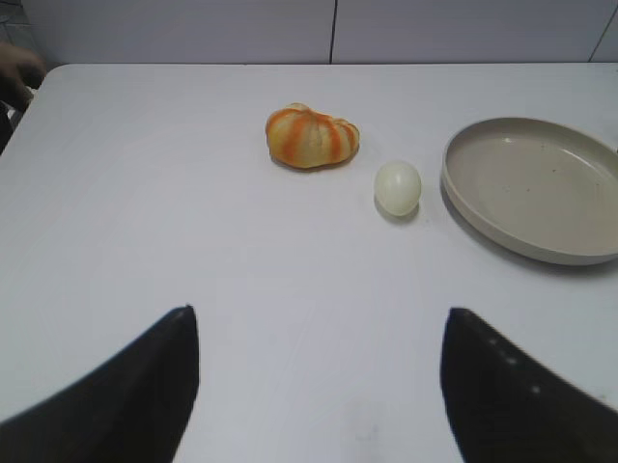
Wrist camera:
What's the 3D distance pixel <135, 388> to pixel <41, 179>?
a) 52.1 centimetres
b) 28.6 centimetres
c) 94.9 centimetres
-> a
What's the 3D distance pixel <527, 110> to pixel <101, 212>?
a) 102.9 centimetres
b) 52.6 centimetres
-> b
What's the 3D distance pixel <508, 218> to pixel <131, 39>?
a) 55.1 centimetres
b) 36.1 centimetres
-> a
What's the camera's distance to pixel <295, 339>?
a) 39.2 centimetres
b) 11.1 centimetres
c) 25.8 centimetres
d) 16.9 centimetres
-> a
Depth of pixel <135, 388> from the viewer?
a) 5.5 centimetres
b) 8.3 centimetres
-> b
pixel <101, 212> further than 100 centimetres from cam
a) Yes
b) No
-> b
